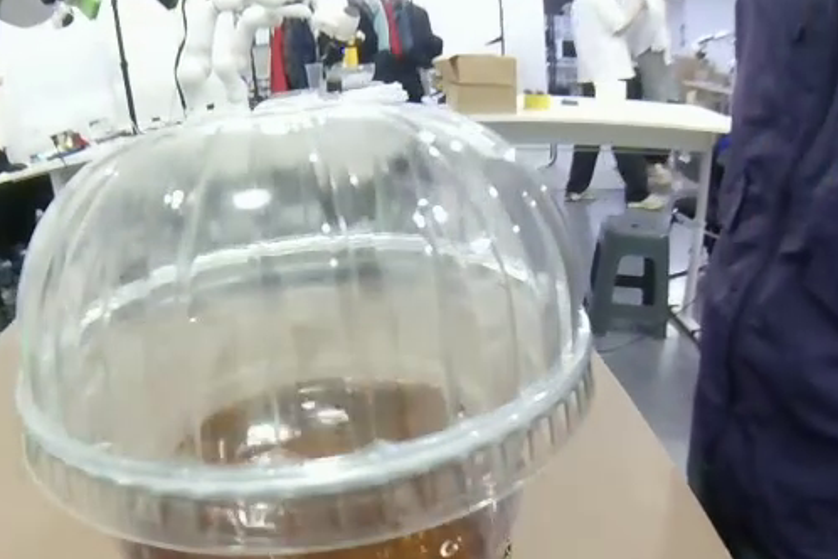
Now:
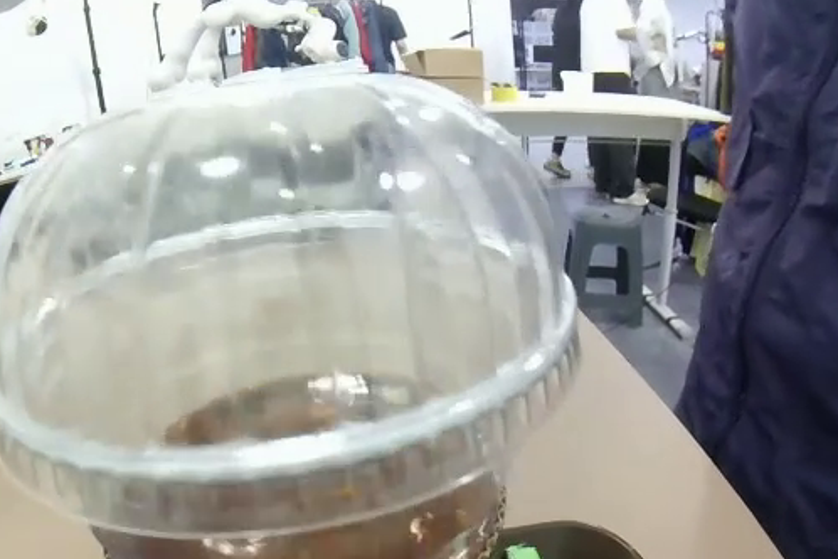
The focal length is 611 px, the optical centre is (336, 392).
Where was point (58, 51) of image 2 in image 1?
[85, 42]
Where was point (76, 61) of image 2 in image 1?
[103, 52]
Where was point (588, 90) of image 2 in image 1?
[620, 97]
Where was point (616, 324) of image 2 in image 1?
[642, 335]
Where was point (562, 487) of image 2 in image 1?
out of view
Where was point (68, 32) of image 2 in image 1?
[95, 25]
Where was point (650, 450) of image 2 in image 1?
[677, 550]
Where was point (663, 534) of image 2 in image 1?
out of view
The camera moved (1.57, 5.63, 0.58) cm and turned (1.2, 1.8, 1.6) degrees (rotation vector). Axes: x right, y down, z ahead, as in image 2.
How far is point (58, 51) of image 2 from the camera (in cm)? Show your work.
Same point in image 1: (85, 42)
Lens distortion: too large to triangulate
Depth by eye ≈ 222.0 cm
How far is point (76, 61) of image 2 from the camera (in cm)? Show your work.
Same point in image 1: (103, 52)
Lens distortion: too large to triangulate
Depth by eye ≈ 226.9 cm
